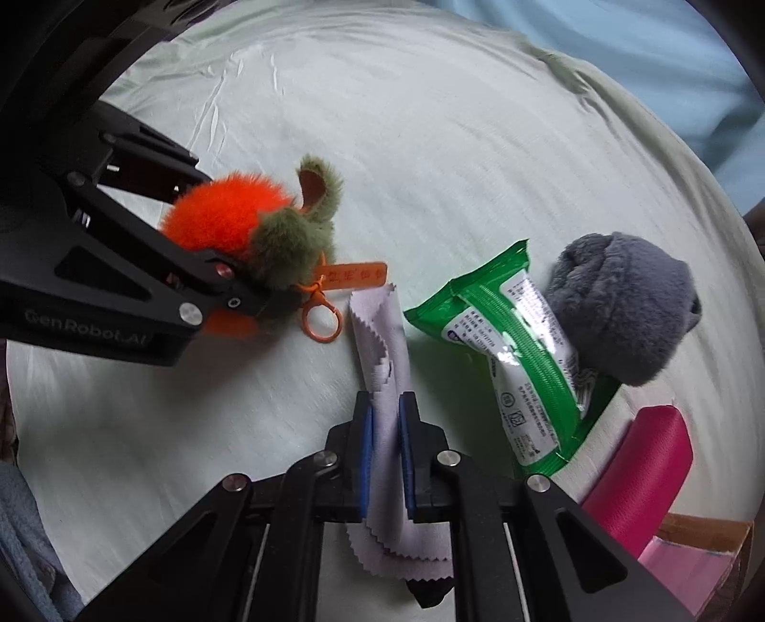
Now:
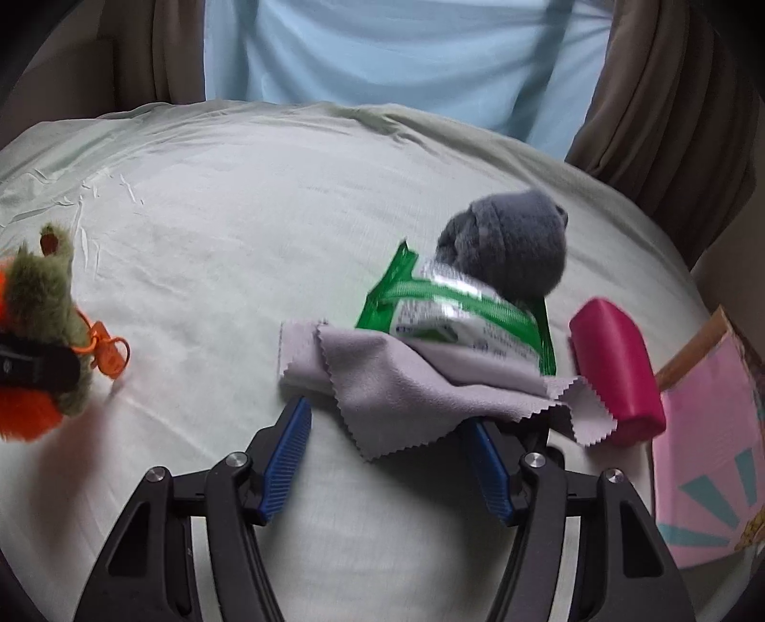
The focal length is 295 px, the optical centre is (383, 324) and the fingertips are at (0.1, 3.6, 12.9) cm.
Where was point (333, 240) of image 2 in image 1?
[456, 198]
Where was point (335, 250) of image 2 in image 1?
[453, 211]
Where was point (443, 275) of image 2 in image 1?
[529, 305]
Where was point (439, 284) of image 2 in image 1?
[516, 313]
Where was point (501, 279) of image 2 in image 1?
[584, 346]
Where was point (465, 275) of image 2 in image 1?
[552, 318]
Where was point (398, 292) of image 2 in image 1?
[475, 296]
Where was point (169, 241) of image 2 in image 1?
[294, 144]
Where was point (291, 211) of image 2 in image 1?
[429, 148]
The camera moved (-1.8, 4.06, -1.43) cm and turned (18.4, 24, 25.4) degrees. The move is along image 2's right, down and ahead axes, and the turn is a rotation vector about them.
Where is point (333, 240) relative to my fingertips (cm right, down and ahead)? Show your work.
Same point in image 1: (456, 198)
Lens distortion: too large to triangulate
Depth ≈ 19.8 cm
Right of the camera ≈ -3.5 cm
Down from the camera ≈ -5.8 cm
From the fingertips = (right, down, depth) − fingertips = (-3.5, -5.8, 19.8) − (0.1, 3.6, 12.9) = (-3.6, -9.4, 6.9) cm
Between the fingers? no
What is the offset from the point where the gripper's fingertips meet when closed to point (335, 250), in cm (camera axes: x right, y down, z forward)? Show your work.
Same point in image 1: (453, 211)
Lens distortion: too large to triangulate
Depth ≈ 19.1 cm
Right of the camera = (x − centre x) × depth ÷ focal length = (335 − 383) × 19.1 ÷ 295 = -3.1 cm
Down from the camera = (y − centre y) × depth ÷ focal length = (250 − 324) × 19.1 ÷ 295 = -4.8 cm
From the fingertips = (right, down, depth) − fingertips = (-3.1, -4.8, 19.1) − (0.1, 3.6, 12.9) = (-3.2, -8.4, 6.2) cm
Between the fingers? no
